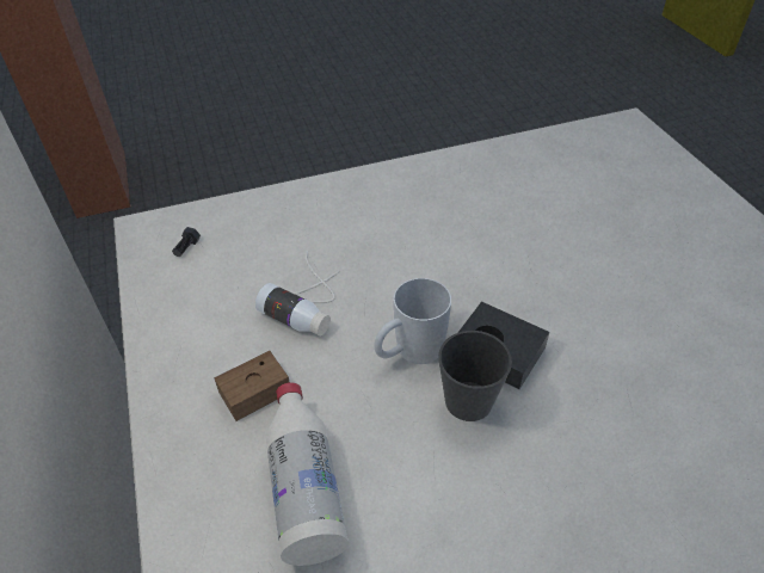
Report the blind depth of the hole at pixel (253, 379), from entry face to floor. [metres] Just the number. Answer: 0.005
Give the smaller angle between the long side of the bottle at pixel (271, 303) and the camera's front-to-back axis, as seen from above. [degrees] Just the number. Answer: 58
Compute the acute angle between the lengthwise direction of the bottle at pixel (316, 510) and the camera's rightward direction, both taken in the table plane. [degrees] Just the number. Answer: 77
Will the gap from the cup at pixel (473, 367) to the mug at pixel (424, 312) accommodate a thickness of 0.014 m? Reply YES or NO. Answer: YES.
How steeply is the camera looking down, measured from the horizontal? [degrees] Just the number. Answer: 46
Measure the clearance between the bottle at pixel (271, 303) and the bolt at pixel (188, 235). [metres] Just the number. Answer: 0.173
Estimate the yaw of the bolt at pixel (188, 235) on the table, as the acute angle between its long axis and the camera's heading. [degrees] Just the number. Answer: 20
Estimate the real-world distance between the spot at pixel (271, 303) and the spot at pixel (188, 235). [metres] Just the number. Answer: 0.220
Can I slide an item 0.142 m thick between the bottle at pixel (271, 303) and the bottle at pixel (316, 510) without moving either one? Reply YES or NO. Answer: NO.
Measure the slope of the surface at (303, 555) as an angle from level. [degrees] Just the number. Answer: 90
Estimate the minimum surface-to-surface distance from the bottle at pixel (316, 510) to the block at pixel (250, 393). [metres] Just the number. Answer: 0.014
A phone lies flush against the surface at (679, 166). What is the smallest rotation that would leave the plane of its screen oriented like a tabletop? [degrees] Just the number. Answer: 0
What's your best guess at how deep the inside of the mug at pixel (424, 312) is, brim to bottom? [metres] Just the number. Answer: 0.089
